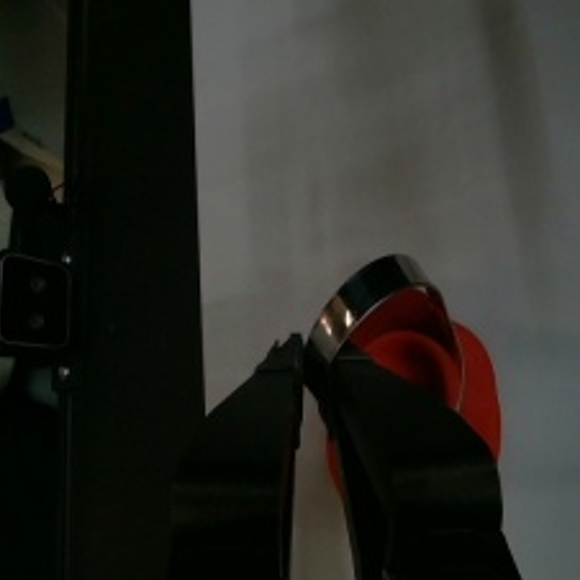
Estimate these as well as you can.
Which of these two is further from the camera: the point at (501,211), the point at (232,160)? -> The point at (232,160)
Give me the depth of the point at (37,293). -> Around 25.3 cm
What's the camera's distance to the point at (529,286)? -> Around 18.4 cm
